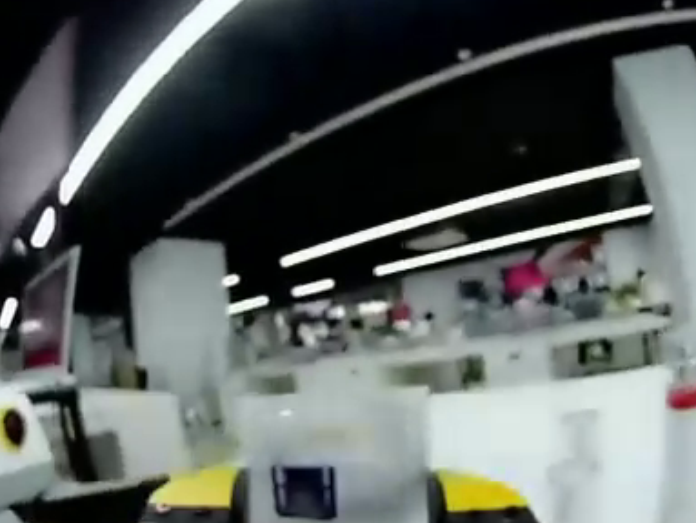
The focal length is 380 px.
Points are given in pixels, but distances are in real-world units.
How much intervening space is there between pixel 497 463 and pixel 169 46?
7.266 ft

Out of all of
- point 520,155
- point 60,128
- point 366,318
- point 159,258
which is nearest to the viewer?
point 60,128

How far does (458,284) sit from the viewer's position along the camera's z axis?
17.145 feet

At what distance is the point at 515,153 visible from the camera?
146.47 inches

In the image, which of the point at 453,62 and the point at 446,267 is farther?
the point at 446,267

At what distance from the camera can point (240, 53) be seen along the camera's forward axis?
7.612 feet

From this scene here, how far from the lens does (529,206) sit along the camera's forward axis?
4838 millimetres

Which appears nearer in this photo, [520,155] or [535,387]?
[535,387]

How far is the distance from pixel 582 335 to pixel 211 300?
3.94m

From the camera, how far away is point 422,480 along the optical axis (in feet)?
0.32

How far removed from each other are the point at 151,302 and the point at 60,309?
3.98 meters

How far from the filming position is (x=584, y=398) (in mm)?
636

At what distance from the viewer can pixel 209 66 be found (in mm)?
2380

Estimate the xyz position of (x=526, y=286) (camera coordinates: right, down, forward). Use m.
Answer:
(2.245, 0.266, 4.506)

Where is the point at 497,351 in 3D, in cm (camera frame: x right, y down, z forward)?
(90.6, 52.8, 217.2)

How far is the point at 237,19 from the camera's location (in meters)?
2.02

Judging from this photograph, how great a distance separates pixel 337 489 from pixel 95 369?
4.89 meters

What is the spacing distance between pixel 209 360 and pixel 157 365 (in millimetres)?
628

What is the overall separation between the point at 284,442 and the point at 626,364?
4.62 m

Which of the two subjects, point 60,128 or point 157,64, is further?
point 157,64

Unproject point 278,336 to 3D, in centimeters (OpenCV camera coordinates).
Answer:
(-86.9, 94.0, 473.3)

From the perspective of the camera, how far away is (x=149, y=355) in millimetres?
3861

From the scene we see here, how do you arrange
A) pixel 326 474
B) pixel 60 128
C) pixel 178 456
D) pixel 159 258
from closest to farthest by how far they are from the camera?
pixel 326 474, pixel 60 128, pixel 178 456, pixel 159 258
